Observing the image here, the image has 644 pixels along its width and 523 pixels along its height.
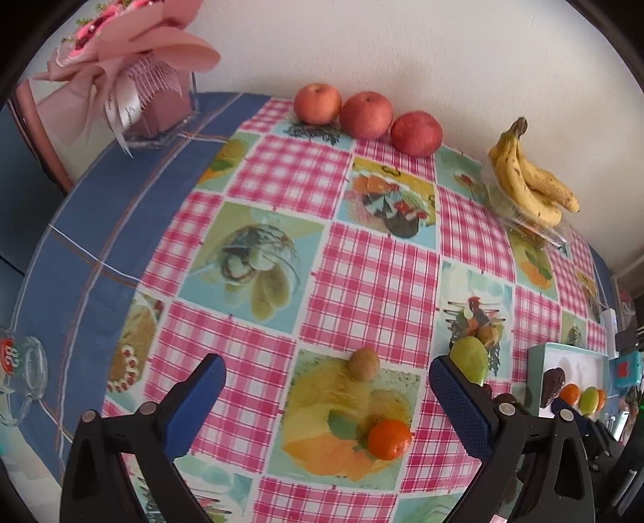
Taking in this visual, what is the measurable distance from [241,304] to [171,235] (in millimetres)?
116

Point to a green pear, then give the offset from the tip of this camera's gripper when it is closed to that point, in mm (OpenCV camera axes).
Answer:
[469, 357], offset (125, 31, 53)

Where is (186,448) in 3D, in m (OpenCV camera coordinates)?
(-0.049, 0.058, 0.062)

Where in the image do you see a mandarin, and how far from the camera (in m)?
(388,439), 0.155 m

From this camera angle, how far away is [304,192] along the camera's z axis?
0.849 ft

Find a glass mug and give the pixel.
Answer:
[20,374]

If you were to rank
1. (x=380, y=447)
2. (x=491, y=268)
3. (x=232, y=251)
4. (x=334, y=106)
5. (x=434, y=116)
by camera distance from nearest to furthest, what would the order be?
(x=380, y=447) < (x=232, y=251) < (x=491, y=268) < (x=334, y=106) < (x=434, y=116)

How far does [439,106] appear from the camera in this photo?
0.300 m

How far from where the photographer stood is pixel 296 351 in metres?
0.200

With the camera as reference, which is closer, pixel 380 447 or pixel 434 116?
pixel 380 447

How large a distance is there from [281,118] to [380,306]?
0.317 m

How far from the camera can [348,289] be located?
0.226m

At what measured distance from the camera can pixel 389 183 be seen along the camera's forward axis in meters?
0.281

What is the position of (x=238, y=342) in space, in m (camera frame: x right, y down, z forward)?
(-0.073, 0.050, 0.195)

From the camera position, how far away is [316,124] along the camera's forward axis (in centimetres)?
32.1

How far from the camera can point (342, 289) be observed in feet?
0.740

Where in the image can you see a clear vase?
(186, 100)

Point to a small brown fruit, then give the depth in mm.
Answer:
[363,364], 184 mm

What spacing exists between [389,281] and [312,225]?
95 millimetres

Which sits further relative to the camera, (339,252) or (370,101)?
(370,101)

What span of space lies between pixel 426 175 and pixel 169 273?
34.6cm

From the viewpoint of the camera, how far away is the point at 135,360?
171 mm
